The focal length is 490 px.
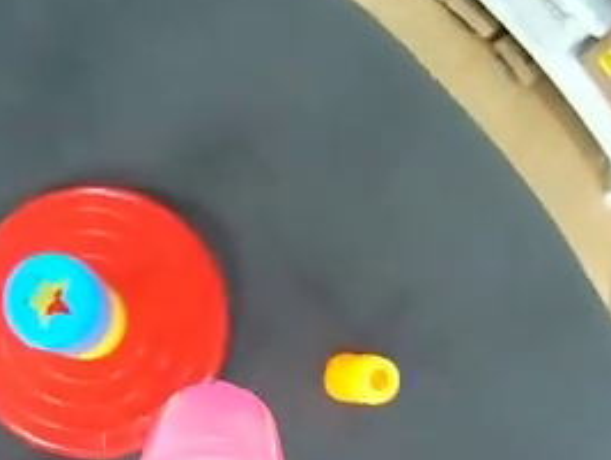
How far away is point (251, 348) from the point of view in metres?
0.31

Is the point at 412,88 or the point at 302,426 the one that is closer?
the point at 302,426

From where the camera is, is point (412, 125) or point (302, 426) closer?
point (302, 426)

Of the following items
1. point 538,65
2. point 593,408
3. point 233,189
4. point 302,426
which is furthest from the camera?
point 538,65

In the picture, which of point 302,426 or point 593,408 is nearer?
point 302,426

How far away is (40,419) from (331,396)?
7.41 inches

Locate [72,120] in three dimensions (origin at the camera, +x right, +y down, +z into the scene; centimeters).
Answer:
(-16.2, -8.3, 31.3)

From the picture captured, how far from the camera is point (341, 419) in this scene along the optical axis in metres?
0.31

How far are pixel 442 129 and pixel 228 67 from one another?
180 mm

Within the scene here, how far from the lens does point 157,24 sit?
0.35m

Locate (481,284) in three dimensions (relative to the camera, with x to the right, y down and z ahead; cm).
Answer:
(14.0, 3.9, 36.7)

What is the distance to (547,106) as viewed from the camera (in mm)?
1460

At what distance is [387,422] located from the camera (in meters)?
0.32

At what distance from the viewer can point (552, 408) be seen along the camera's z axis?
362 millimetres

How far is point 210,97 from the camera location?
34.5 cm

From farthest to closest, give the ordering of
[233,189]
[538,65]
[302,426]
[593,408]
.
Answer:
[538,65] > [593,408] > [233,189] > [302,426]

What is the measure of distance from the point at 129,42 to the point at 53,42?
6.1 centimetres

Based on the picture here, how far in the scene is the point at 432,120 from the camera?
1.295 feet

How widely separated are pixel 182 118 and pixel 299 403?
21.4 cm

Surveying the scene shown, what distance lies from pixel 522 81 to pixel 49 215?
150.8 cm

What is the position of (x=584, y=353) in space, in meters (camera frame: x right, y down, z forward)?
(0.262, 0.100, 0.385)

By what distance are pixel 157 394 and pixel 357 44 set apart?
1.037 feet

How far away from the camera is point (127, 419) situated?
0.826ft
